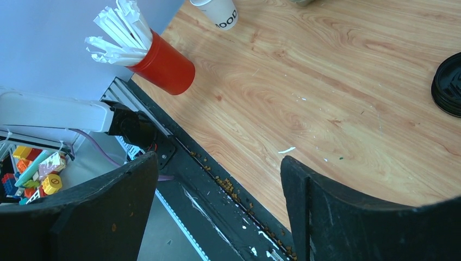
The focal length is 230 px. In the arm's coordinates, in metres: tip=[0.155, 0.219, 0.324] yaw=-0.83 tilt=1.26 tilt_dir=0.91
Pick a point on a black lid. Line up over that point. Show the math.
Black lid: at (447, 78)
Where the gripper would land: (307, 192)
Offset right in the image ≈ 0.218 m
Offset up in the image ≈ 0.148 m
Image right, in the arm's axes = (cos(yaw), sin(yaw)) = (cos(-0.83), sin(-0.83)) = (0.675, -0.738)
Image up, in the arm's axes = (-sin(yaw), cos(yaw)) = (0.738, 0.675)
Move = offset right · image right + offset up · image up = 0.218 · (0.675, -0.738) + 0.148 · (0.738, 0.675) = (0.256, -0.061) m
Target = tip + move = (0.155, 0.219) + (0.256, -0.061) = (0.411, 0.158) m
Distance to move = √(0.256² + (-0.061)²) = 0.263 m
Lined up already (within 0.02 m)? 0.263 ≥ 0.02, so no
